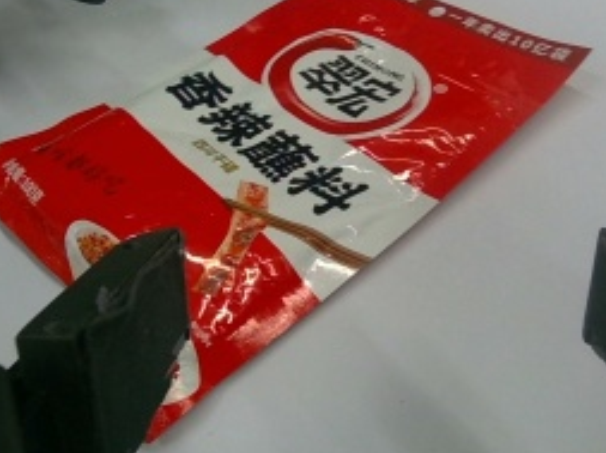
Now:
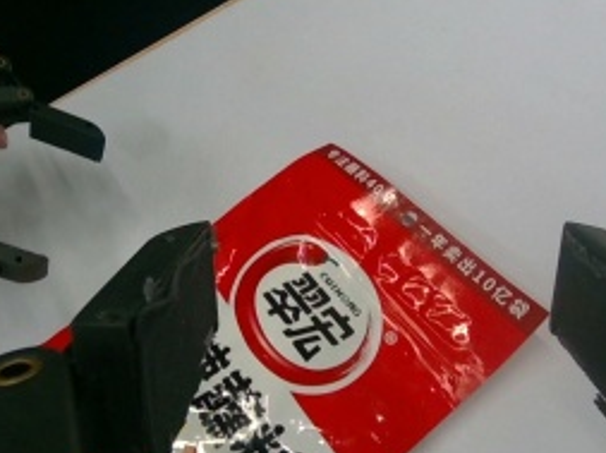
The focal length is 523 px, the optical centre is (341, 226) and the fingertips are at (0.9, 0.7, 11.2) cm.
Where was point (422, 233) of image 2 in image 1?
[453, 19]
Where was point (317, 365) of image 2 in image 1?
[367, 118]
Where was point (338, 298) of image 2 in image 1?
[378, 71]
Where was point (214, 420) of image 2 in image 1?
[266, 164]
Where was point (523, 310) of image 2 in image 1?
[565, 54]
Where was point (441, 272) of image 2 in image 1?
[478, 42]
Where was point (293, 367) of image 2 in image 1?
[341, 124]
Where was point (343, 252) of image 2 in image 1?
[376, 38]
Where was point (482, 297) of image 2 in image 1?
[522, 52]
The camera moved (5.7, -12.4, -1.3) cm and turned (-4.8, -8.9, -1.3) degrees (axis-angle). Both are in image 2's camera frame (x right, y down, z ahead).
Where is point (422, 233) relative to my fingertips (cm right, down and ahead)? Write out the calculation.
Same point in image 1: (453, 19)
Lens distortion: small
Without the rotation = (453, 19) rotated by (4.8, 8.9, 1.3) degrees = (554, -42)
Parallax in y = -42 - 233 = -275 px
Pixels from centre = -42 - 226 = -268 px
Depth = (focal length * move down - pixels from centre * move ahead) / parallax = (523 * (-12.4) - (-268) * (-1.3)) / (-275) = (-6485.2 - 348.4) / (-275) = -6833.6 / (-275) = 24.8 cm
Right of the camera = (x - centre x) * depth / focal length = (422 - 341) * 24.8 / 523 = 3.8 cm
Down from the camera = (y - centre y) * depth / focal length = (233 - 226) * 24.8 / 523 = 0.3 cm
Offset = (right, down, depth) - fingertips = (3.8, 0.3, 24.8) - (0.9, 0.7, 11.2) = (2.9, -0.4, 13.6) cm
Is that point where the fingertips would close? no
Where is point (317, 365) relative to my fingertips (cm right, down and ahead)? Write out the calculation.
Same point in image 1: (367, 118)
Lens distortion: small
Without the rotation = (367, 118) rotated by (4.8, 8.9, 1.3) degrees = (454, 70)
Parallax in y = 70 - 365 = -295 px
Pixels from centre = 70 - 226 = -156 px
Depth = (focal length * move down - pixels from centre * move ahead) / parallax = (523 * (-12.4) - (-156) * (-1.3)) / (-295) = (-6485.2 - 202.8) / (-295) = -6688 / (-295) = 22.7 cm
Right of the camera = (x - centre x) * depth / focal length = (317 - 341) * 22.7 / 523 = -1.0 cm
Down from the camera = (y - centre y) * depth / focal length = (365 - 226) * 22.7 / 523 = 6.0 cm
Offset = (right, down, depth) - fingertips = (-1.0, 6.0, 22.7) - (0.9, 0.7, 11.2) = (-1.9, 5.3, 11.5) cm
Is that point where the fingertips would close? no
